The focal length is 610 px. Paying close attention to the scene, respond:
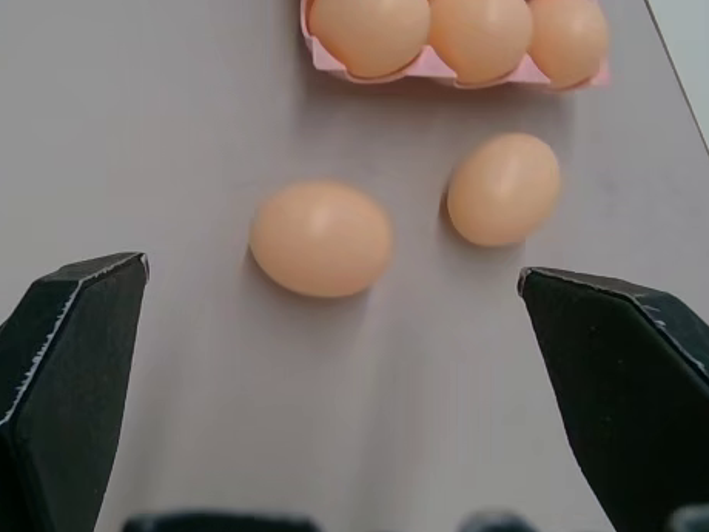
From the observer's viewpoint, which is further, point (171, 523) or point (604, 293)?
point (604, 293)

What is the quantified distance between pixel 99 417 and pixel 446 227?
0.591ft

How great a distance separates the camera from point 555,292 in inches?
3.79

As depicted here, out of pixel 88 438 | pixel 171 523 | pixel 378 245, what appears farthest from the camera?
pixel 378 245

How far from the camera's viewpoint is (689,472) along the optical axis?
0.07 meters

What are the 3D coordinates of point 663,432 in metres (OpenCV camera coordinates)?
(0.034, 0.019, 0.072)

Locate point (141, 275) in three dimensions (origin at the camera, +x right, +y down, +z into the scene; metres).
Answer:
(-0.036, 0.002, 0.099)

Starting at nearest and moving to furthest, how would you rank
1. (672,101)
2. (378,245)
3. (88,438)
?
(88,438), (378,245), (672,101)

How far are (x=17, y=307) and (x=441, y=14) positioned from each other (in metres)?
0.20

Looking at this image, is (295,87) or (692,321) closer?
(692,321)

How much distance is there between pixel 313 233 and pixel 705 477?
0.455 feet

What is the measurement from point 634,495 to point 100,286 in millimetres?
71

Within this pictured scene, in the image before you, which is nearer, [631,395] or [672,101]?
[631,395]

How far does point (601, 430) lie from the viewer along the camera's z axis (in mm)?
83

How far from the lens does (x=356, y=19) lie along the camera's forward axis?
22.2 centimetres

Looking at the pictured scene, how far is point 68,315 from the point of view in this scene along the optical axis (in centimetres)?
6.7

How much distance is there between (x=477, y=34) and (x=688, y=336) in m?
0.18

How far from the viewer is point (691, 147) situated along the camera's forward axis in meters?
0.33

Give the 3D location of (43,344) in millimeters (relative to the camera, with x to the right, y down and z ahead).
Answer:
(-33, 8, 62)

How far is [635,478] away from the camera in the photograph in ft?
0.25

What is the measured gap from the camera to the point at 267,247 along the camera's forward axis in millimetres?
194

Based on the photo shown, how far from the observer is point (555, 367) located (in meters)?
0.10
